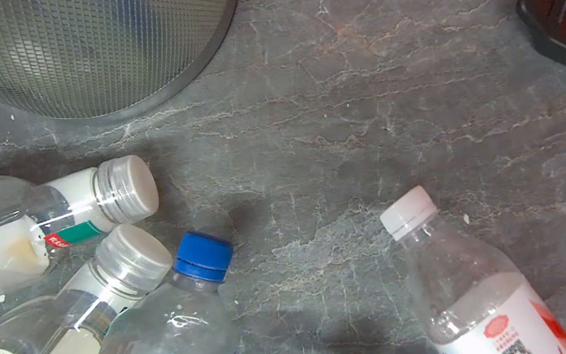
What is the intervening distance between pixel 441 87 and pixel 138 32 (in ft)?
0.66

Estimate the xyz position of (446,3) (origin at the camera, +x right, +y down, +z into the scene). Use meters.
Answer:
(0.127, -0.127, 0.272)

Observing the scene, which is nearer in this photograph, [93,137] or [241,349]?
[241,349]

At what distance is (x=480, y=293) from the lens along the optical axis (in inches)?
7.15

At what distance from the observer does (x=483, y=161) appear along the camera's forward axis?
0.25 meters

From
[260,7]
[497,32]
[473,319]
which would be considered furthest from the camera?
[260,7]

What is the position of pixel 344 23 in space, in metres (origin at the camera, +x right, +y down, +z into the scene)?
(0.049, -0.112, 0.286)

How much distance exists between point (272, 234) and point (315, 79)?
0.364 ft

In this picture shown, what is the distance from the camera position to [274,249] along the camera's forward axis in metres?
0.27

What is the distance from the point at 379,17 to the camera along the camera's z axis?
281 mm

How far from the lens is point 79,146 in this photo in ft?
1.02

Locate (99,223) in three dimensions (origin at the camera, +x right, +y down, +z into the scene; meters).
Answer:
(-0.110, 0.027, 0.260)

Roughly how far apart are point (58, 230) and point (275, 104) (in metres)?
0.15

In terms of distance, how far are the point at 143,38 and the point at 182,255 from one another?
4.88 inches

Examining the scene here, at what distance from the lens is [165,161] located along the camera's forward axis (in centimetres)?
29.5

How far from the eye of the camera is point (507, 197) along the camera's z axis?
240mm

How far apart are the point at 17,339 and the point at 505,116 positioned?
0.32m

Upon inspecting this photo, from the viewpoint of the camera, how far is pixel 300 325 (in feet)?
0.84

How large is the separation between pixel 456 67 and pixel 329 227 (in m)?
0.15

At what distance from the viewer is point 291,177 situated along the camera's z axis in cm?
27.3

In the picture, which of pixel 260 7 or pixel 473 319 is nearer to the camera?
pixel 473 319

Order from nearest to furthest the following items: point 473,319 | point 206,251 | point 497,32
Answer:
point 473,319
point 206,251
point 497,32

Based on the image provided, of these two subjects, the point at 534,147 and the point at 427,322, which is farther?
the point at 534,147
